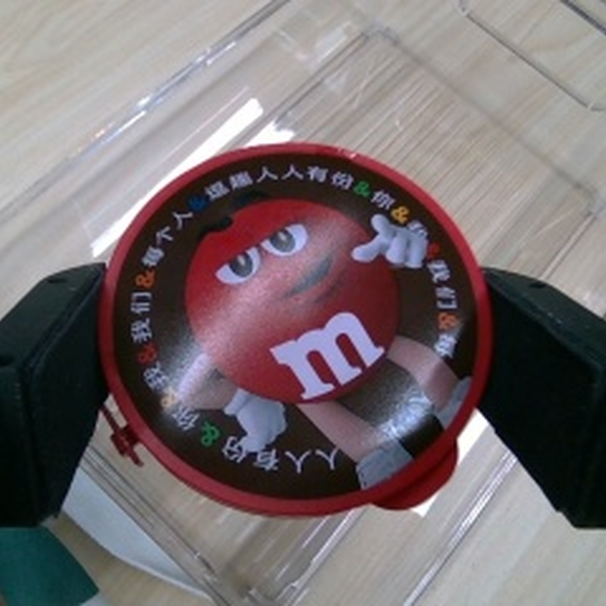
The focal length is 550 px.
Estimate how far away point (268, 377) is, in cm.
8.5
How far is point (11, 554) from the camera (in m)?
0.186
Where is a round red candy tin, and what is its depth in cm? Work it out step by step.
Position in the image: (294, 309)
Edges: (102, 329), (488, 329)
Size in pixels = 488 − 102 = 386 px
Real size ≈ 6.3 cm
Depth = focal length × real size ÷ size in pixels = 550 × 6.3 ÷ 386 = 9.0 cm
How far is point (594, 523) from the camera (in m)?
0.076
